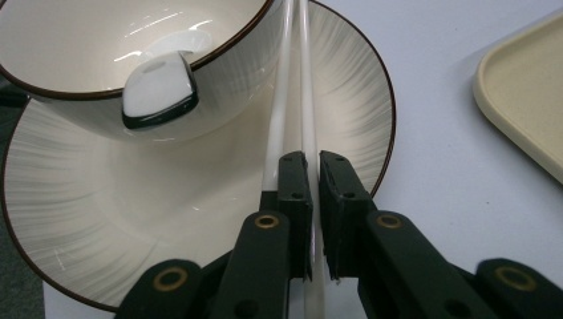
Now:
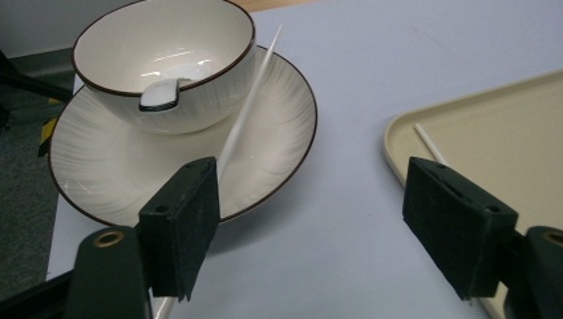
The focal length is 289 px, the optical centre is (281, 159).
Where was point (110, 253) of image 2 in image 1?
on the gripper
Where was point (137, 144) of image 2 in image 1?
[132, 161]
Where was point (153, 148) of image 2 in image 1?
[156, 163]
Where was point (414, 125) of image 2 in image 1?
[509, 62]
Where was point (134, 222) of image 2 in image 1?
hidden
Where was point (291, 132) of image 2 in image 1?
[346, 103]
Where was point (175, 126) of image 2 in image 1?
[187, 131]
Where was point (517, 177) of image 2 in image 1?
out of view
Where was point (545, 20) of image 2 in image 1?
out of view
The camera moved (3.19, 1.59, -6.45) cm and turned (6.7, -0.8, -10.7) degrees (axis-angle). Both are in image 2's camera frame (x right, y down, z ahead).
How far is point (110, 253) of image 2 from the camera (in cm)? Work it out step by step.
Match in image 1: it moves with the camera, so can't triangulate
Estimated depth: about 6.0 cm
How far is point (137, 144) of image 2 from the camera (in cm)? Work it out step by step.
Match in image 1: (132, 161)
Lens distortion: small
Corrected for the turn = (132, 161) rotated by (-6.7, 0.8, 10.7) degrees = (136, 167)
Disparity in y = 167 - 144 = 23 px
Pixels from centre = 167 - 159 = 8 px
Depth = (focal length * move down - pixels from centre * move ahead) / disparity = (289 * 1.59 - 8 * (-6.45)) / 23 = (459.51 - (-51.6)) / 23 = 511.11 / 23 = 22.2 cm
